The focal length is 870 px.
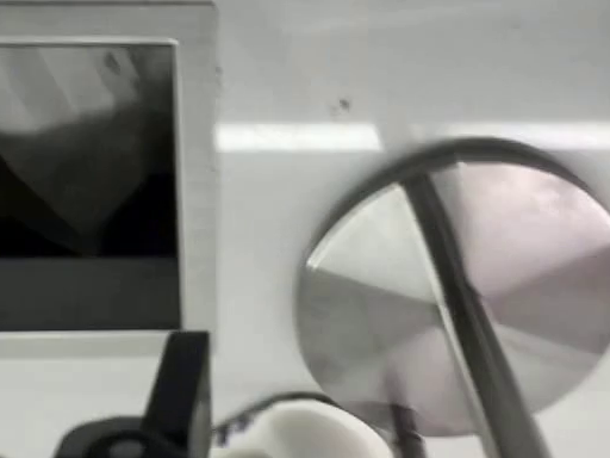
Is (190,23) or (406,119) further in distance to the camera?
(406,119)

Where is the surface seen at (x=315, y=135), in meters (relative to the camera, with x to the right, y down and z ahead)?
(0.004, -0.043, 0.406)

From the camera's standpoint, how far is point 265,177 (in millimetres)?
414

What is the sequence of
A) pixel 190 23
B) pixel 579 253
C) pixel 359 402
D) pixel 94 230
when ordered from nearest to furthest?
pixel 190 23, pixel 579 253, pixel 359 402, pixel 94 230

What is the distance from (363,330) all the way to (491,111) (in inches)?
4.95

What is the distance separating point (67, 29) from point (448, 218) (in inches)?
7.63

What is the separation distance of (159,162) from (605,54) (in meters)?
0.260

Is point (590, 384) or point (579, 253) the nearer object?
point (579, 253)

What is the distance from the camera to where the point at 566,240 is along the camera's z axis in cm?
43.3

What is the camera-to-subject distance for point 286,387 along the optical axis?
475 millimetres

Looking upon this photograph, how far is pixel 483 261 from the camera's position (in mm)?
434

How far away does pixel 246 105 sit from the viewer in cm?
39.6

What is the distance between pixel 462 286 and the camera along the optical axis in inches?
17.12

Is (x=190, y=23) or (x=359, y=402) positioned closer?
(x=190, y=23)

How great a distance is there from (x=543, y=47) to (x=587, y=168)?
0.067 metres

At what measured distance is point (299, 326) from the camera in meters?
0.441

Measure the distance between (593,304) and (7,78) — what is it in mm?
371

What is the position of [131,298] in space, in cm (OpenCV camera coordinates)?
(-9.3, 3.8, 46.6)

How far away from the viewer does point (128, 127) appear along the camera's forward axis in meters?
0.537

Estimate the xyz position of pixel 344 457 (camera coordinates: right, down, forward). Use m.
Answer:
(0.022, 0.125, 0.474)

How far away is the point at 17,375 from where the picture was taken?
18.13 inches

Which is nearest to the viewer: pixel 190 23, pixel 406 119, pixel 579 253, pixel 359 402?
pixel 190 23

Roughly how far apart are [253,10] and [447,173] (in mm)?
116
